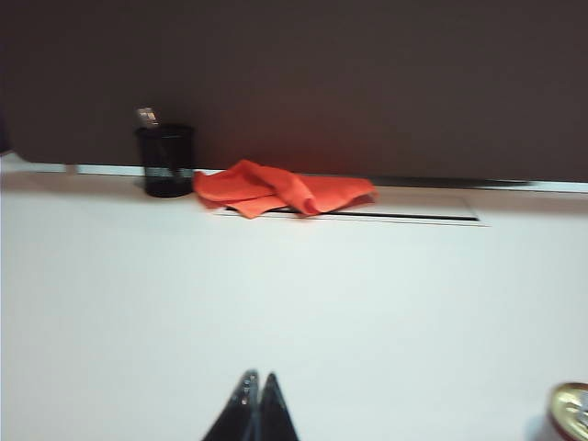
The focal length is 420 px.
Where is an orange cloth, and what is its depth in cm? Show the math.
Position in the image: (279, 191)
Edge pixels: (193, 181), (351, 205)
Span in pixels = √((351 − 193)² + (205 − 181)²) = 160 px
Real span ≈ 27.5 cm
Distance = focal length × real span ÷ span in pixels = 420 × 27.5 ÷ 160 = 72.2 cm
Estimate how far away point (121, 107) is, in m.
0.725
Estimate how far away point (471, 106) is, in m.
0.675
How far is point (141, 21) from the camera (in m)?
0.657
